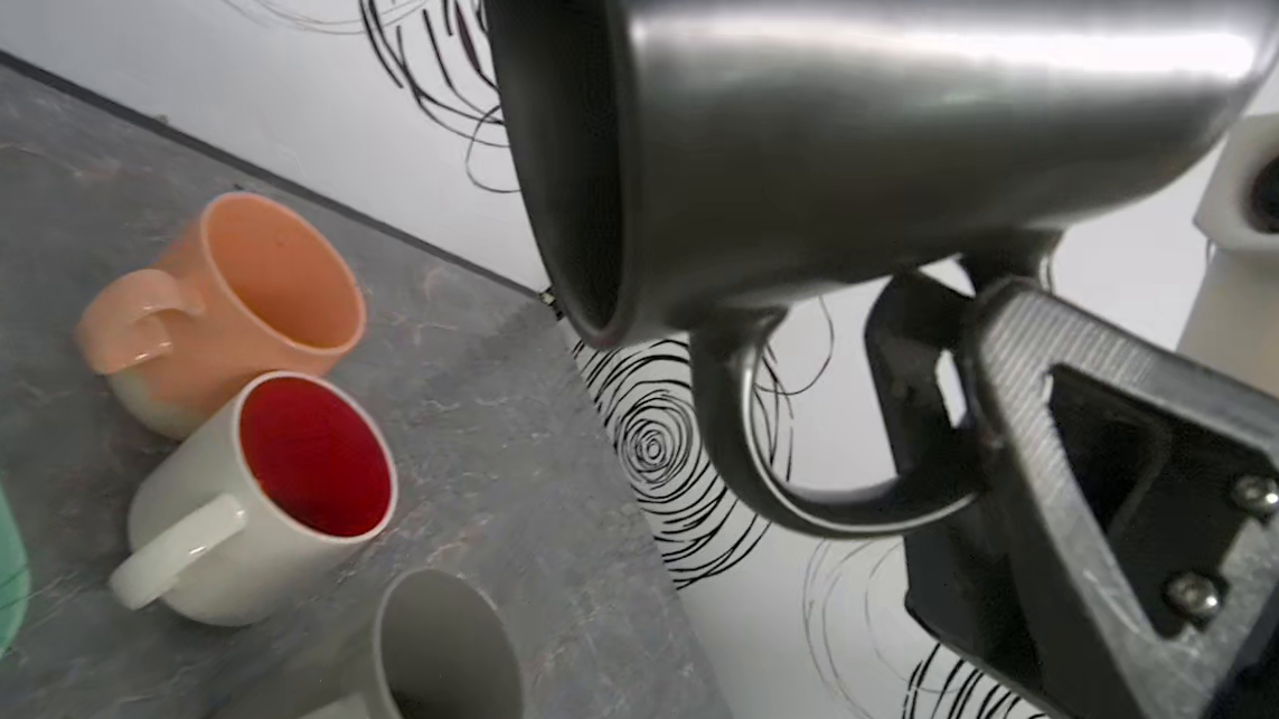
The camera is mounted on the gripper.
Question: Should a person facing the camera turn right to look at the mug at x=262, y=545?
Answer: yes

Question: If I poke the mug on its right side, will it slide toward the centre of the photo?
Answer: no

